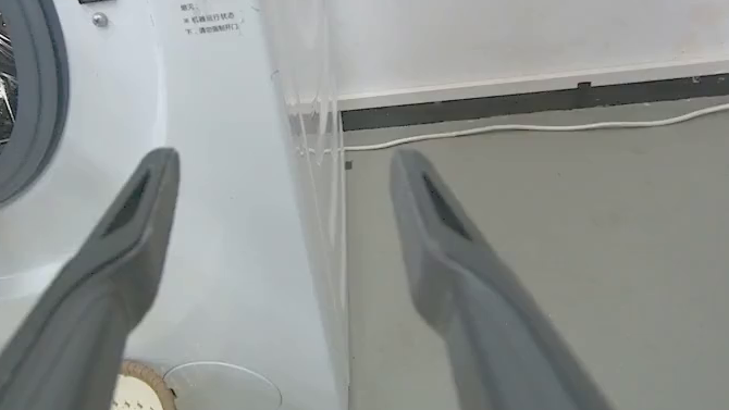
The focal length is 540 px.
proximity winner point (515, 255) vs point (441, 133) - Point (515, 255)
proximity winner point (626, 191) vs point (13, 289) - Point (13, 289)
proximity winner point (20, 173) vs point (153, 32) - Point (153, 32)
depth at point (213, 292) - 16.1 inches
